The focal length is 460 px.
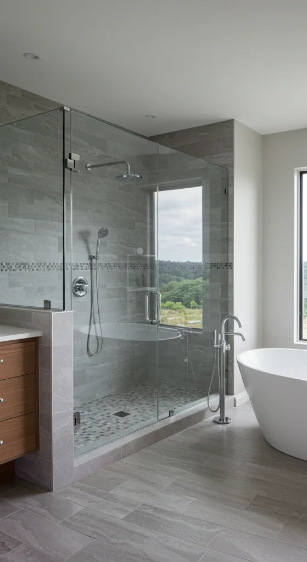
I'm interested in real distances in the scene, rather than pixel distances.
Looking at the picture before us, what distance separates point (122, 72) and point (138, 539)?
3012 millimetres

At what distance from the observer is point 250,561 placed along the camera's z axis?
2.08 m

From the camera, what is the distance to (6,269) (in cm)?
316

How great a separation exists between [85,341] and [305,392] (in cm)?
148

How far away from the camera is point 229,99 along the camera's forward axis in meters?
3.94

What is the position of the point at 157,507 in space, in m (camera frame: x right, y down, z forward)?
(0.02, 1.26, 2.54)

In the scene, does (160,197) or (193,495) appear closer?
(193,495)

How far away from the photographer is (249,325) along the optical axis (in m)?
4.79

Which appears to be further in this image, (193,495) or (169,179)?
(169,179)

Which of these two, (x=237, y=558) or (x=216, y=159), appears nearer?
(x=237, y=558)

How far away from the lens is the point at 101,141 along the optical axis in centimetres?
299

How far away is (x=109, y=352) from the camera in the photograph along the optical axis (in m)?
3.17

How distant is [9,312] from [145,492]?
4.55ft

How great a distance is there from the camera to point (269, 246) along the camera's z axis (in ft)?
16.4

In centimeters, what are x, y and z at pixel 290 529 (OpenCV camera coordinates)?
(70, 127, 233)

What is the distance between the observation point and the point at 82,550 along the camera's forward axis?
2.13 metres

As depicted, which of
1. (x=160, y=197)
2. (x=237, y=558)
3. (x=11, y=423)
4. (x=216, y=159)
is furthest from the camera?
(x=216, y=159)

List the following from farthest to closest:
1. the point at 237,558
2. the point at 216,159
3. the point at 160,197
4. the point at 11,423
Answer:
the point at 216,159, the point at 160,197, the point at 11,423, the point at 237,558

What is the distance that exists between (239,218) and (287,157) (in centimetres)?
93

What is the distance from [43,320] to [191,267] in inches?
65.3

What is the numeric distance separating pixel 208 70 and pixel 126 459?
283 cm

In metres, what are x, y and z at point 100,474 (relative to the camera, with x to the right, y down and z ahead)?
(-0.34, 1.23, 2.91)

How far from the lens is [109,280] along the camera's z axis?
3.12m
